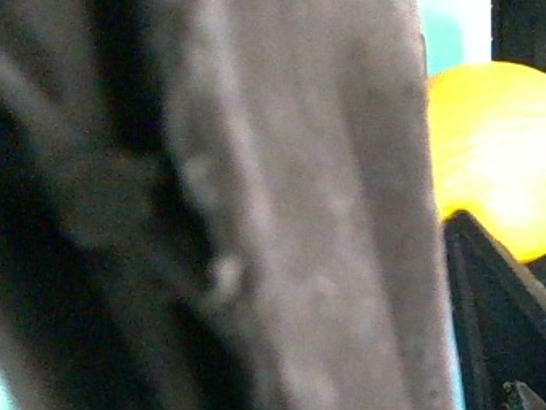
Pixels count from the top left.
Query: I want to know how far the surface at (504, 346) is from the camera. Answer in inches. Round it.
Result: 5 inches
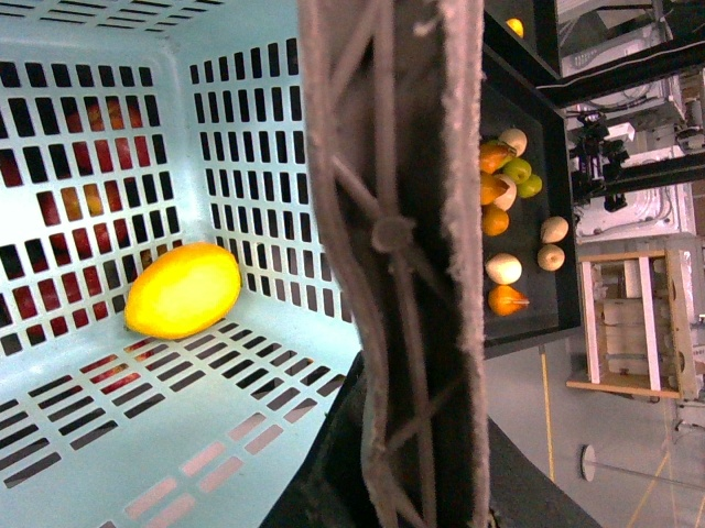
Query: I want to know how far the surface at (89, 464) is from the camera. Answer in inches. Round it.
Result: 9 inches
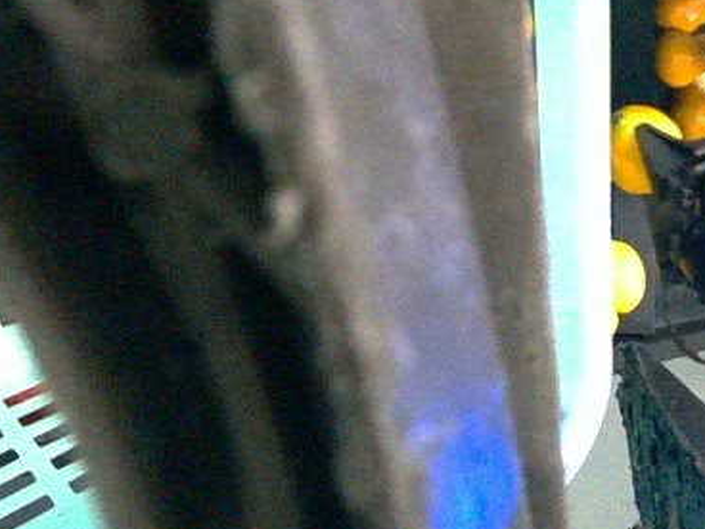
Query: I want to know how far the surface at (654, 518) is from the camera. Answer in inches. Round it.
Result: 3 inches
